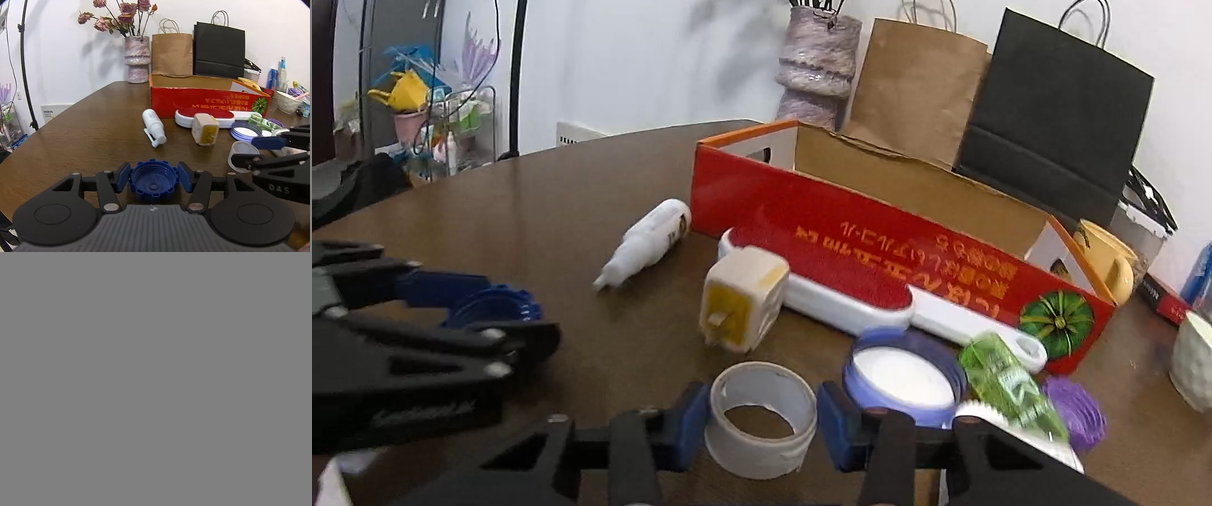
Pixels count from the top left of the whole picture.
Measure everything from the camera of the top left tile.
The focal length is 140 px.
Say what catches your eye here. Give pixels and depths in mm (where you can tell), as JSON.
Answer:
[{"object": "light stand", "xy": [25, 77]}, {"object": "brown paper bag", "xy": [172, 54], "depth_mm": 635}, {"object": "blue ridged cap", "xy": [153, 183], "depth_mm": 137}, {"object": "red lint brush", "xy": [186, 112], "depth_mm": 275}, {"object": "cream plug cube", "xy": [205, 128], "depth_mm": 210}, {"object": "black bag", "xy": [219, 52], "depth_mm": 555}]

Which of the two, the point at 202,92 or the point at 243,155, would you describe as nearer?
the point at 243,155

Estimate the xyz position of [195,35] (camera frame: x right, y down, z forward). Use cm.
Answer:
(19.1, -43.7, 55.1)

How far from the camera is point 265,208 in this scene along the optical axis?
4.6 cm

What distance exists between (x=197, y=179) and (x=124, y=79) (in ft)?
2.607

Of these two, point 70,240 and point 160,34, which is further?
point 160,34

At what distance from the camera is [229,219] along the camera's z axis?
0.152 feet

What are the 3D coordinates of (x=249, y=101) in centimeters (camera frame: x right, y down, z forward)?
(23.3, -6.9, 29.8)

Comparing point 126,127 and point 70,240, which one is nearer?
point 70,240

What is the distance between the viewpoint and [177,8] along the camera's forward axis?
55.7 cm

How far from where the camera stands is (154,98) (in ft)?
0.958

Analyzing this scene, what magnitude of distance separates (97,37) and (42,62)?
1.770 feet

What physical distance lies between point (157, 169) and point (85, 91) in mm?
897

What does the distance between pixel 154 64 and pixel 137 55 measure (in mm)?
113

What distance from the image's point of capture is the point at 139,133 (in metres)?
0.263

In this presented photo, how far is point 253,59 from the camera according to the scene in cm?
61.8

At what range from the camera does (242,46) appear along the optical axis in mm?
513

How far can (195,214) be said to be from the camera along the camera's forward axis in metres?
0.055
